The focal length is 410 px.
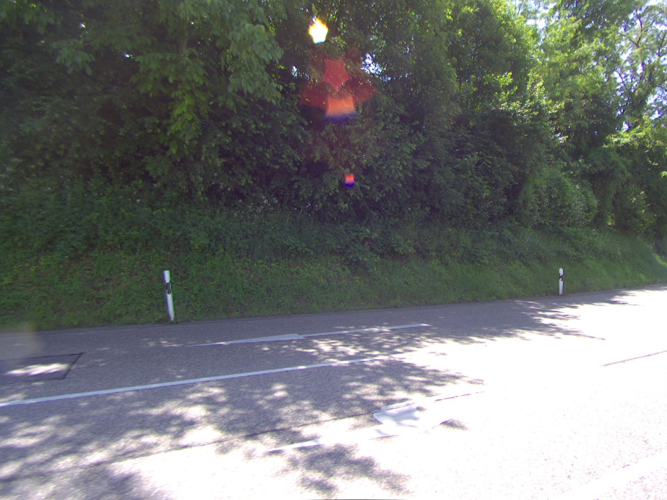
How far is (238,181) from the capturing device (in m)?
14.5

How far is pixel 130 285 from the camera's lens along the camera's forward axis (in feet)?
32.0

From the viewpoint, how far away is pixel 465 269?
14831 millimetres

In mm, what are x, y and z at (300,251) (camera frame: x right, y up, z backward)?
(-1007, -29, -12671)

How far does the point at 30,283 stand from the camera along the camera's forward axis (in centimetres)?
908

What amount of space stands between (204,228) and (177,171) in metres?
1.97

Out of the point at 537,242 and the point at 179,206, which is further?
the point at 537,242

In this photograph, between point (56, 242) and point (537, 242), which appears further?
point (537, 242)

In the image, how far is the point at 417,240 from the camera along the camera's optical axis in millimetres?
15013

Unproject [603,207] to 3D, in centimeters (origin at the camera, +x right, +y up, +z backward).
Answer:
(2008, 303, -2930)

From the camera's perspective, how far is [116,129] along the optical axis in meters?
12.0

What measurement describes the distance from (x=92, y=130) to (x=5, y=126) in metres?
2.10

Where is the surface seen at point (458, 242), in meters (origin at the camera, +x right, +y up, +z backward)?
(4.97, 0.29, -15.99)

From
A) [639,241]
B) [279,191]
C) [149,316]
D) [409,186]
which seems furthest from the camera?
[639,241]

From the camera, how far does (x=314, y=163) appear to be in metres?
14.7

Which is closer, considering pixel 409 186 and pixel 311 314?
pixel 311 314

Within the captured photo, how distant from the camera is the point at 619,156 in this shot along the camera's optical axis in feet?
94.7

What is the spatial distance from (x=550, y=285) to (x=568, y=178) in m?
12.7

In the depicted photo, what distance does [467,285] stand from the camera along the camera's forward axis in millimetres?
14195

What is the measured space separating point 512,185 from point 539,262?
463cm

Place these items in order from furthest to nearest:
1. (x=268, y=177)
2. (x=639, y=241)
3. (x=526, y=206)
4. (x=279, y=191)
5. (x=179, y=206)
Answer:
(x=639, y=241)
(x=526, y=206)
(x=279, y=191)
(x=268, y=177)
(x=179, y=206)

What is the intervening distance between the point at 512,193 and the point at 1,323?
20077 millimetres

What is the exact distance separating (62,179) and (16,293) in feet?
11.8
